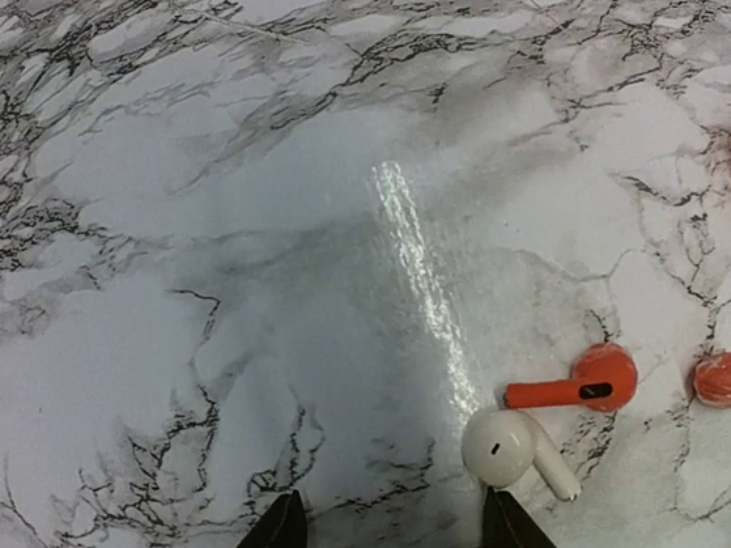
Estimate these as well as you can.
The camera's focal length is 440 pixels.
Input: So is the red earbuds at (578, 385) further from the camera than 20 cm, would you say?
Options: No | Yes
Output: No
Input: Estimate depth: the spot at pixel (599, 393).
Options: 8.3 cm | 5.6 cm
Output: 8.3 cm
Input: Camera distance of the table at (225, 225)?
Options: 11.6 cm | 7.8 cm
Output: 11.6 cm
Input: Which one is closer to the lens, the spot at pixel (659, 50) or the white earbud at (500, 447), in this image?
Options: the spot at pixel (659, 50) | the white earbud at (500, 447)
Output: the white earbud at (500, 447)
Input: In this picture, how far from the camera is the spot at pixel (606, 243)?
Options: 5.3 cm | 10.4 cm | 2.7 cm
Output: 10.4 cm
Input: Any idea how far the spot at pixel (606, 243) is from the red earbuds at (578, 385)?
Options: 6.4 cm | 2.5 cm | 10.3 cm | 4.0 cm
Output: 4.0 cm
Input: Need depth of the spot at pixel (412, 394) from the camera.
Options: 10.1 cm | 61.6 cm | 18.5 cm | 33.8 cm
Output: 10.1 cm
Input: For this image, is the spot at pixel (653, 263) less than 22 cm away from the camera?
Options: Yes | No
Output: Yes
